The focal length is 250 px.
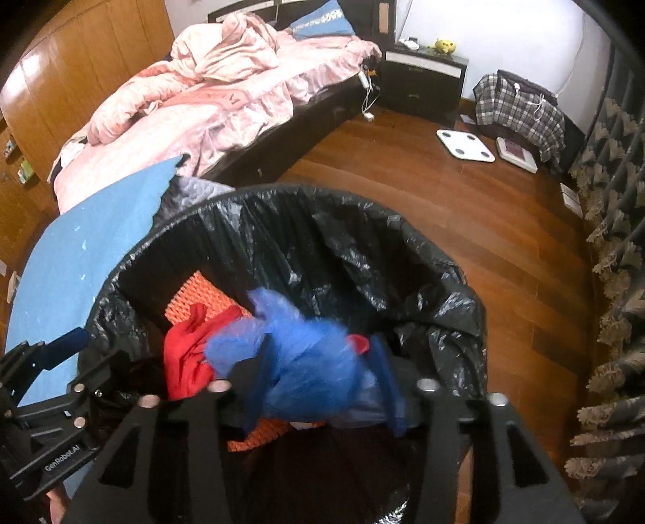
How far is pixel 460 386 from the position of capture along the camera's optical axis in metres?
0.119

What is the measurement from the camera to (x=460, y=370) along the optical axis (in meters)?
0.124

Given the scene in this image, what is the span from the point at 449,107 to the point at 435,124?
164 mm

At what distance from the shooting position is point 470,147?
1071 mm

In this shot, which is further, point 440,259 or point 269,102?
point 269,102

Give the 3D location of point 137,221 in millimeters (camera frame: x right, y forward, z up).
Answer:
(-251, 261, 72)

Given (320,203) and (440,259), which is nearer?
(440,259)

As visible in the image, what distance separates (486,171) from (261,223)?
125.9 cm

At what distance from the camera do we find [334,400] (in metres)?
0.109

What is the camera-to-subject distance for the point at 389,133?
1173 mm

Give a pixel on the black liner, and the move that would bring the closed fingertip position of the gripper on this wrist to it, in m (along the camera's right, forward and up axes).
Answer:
(363, 258), offset (0.039, 0.110, 0.053)

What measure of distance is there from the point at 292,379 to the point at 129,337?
0.194 meters

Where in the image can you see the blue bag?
(306, 362)

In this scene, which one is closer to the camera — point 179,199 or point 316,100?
point 179,199

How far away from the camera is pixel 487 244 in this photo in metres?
0.779

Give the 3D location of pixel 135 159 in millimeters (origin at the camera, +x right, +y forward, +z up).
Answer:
(-524, 491, 326)

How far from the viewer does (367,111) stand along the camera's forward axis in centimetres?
130.0

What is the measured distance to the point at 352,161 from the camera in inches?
41.43

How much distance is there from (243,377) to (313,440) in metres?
0.172
